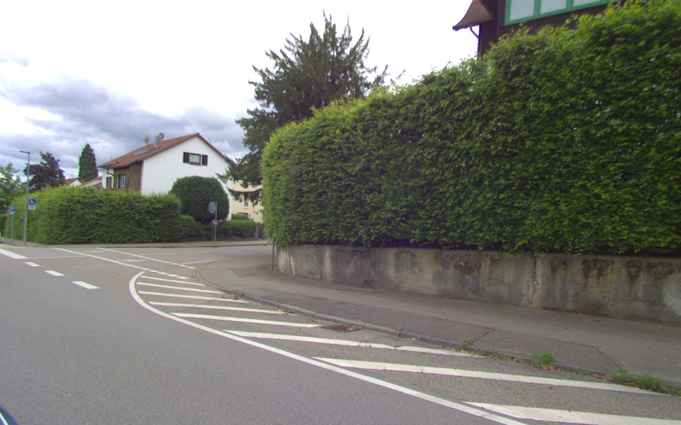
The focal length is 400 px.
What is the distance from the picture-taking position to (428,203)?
28.4 ft

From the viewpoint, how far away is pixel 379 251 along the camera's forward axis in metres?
9.66

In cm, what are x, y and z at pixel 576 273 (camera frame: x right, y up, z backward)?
(409, -103, -718)

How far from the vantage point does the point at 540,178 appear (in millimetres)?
7202

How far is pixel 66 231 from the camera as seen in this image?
82.8ft

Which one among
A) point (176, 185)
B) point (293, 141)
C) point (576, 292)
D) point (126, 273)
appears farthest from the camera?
point (176, 185)

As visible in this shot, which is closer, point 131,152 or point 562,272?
point 562,272

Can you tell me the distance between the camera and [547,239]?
7.43m

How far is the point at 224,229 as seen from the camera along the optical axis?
110ft

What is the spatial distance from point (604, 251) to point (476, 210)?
217 cm

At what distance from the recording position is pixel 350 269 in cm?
1029

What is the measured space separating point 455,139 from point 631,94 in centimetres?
275

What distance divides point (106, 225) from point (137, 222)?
184 cm

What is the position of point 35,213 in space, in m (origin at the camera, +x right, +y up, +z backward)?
(-23.07, -0.06, -29.06)

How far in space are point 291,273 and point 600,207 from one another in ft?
28.0

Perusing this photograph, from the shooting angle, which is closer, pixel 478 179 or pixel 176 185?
pixel 478 179

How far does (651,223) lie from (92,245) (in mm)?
28349

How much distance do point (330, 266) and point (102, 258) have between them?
43.7 feet

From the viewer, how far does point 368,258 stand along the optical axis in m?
9.90

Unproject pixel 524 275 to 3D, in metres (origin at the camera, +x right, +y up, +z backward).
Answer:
(3.45, -1.16, -7.73)

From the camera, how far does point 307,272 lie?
11765 mm

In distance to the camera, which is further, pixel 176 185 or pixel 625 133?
pixel 176 185

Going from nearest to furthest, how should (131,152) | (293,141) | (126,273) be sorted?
(293,141) < (126,273) < (131,152)
